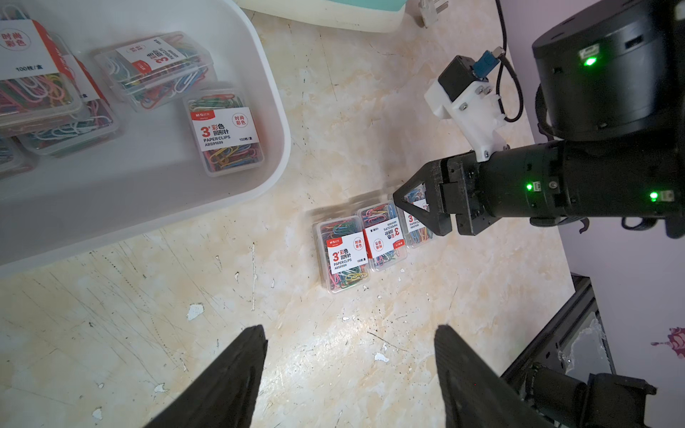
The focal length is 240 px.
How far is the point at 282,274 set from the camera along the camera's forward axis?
241mm

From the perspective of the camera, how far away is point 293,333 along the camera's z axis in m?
0.239

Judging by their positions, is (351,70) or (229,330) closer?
(229,330)

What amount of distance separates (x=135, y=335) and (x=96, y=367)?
27mm

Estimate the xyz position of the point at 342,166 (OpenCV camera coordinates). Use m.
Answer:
(-0.003, -0.046, 0.291)

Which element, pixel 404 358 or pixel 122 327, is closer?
pixel 122 327

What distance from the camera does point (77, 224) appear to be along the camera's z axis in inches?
6.88

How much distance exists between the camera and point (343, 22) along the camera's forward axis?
295 millimetres

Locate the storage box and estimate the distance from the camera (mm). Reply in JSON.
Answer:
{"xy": [284, 141], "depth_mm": 191}

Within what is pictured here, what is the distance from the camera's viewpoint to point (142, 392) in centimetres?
18.2

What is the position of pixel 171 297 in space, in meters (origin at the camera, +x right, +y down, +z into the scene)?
(-0.143, 0.071, 0.197)

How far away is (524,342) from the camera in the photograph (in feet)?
1.374

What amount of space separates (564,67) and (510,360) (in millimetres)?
432

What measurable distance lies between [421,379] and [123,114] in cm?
41.0

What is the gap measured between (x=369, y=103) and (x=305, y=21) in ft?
0.380

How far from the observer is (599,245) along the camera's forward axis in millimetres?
535

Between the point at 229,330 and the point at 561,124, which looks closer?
the point at 561,124

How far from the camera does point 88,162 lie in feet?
0.598
